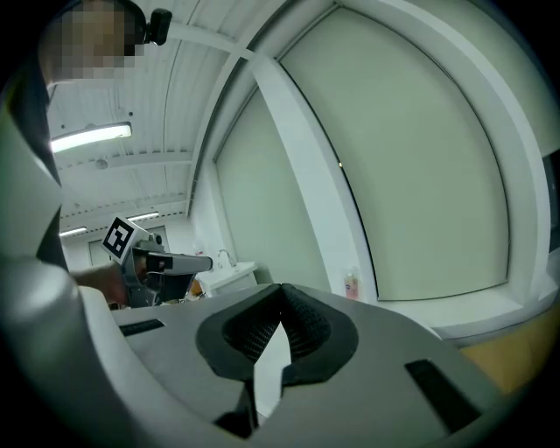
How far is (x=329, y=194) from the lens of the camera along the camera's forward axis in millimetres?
633

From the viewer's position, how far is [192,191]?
3466 mm

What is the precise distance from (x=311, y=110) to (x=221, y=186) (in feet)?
6.158

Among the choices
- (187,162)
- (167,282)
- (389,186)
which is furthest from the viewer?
(187,162)

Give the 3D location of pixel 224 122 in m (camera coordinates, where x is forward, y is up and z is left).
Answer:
(1.505, 1.388, 0.777)

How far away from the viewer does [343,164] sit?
2.296 ft

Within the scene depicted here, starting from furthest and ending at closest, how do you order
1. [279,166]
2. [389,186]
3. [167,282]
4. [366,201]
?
1. [279,166]
2. [366,201]
3. [389,186]
4. [167,282]

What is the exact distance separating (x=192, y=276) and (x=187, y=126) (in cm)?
252.8

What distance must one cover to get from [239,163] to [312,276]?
1545 millimetres

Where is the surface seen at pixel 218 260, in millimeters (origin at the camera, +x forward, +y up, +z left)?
(2001, -616, 1011)

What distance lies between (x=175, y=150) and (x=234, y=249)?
7.295ft

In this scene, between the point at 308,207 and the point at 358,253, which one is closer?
the point at 358,253

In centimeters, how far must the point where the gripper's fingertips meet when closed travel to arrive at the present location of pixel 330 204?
61.1

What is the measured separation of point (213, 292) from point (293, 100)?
5.258ft

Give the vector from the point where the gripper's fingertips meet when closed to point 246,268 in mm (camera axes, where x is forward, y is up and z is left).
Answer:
(1241, -434, 356)

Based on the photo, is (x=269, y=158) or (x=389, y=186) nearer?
(x=389, y=186)

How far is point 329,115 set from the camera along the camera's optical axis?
26.40 inches

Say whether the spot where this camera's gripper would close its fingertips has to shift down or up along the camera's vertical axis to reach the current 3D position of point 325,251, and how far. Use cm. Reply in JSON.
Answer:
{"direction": "down", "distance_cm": 11.0}

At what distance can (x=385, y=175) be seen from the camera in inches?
21.64

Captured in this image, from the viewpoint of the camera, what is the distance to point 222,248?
6.968ft

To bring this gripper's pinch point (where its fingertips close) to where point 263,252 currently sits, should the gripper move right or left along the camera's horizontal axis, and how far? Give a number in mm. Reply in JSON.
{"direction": "left", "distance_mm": 183}

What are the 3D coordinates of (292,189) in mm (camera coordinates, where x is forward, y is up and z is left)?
(1024, 262, -97)

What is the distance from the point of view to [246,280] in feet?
4.289

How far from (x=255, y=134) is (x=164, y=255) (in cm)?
146.0

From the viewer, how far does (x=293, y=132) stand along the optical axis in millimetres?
702

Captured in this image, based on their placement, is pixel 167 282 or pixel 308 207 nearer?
pixel 167 282

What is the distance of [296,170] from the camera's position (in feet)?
2.458
